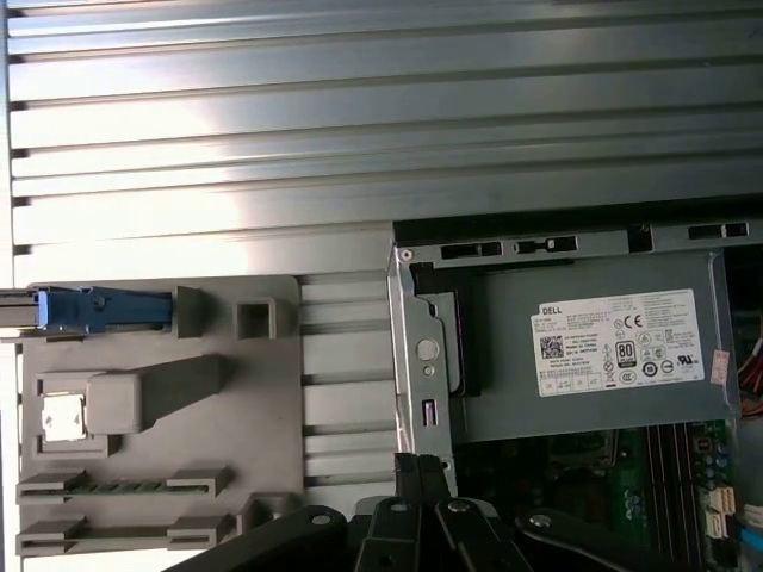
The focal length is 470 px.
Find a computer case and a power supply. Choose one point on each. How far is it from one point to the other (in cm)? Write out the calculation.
Computer case: at (416, 346), depth: about 20.2 cm
Power supply: at (584, 359), depth: about 21.7 cm
Difference across the image: about 7.9 cm
Depth difference = 21.7 - 20.2 = 1.5 cm
Distance = sqrt(difference across the image^2 + depth difference^2) = sqrt(7.9^2 + 1.5^2) = 8.0 cm
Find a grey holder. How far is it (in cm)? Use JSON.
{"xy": [272, 406], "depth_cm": 36.6}
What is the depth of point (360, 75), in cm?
38.3
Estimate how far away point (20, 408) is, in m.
0.373
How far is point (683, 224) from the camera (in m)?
0.210
